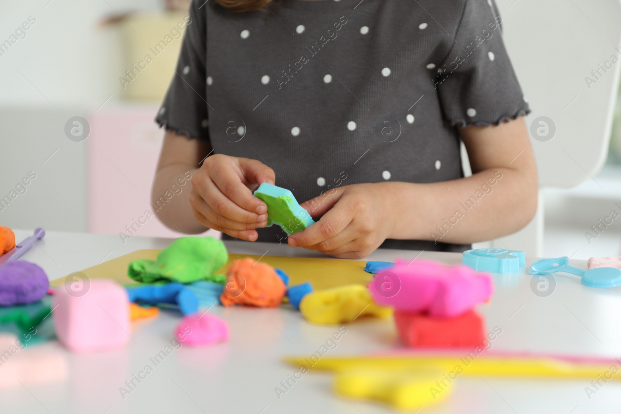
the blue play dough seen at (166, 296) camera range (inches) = 23.7
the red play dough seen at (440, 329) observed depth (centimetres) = 50.7
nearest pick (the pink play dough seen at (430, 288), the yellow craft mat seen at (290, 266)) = pink play dough
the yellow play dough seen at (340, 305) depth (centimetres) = 56.8
